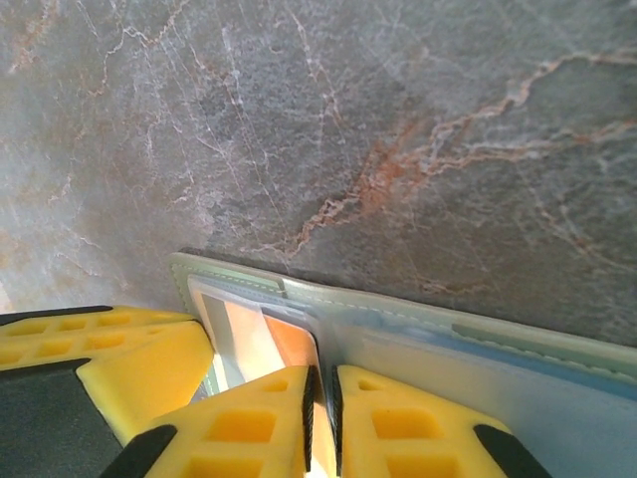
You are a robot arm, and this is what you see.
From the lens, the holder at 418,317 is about 8 cm away.
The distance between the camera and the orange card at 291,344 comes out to 10 cm.
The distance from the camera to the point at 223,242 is 11 cm.
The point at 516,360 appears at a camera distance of 6 cm.
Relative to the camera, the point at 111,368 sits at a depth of 10 cm.
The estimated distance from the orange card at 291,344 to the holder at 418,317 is 4 cm.
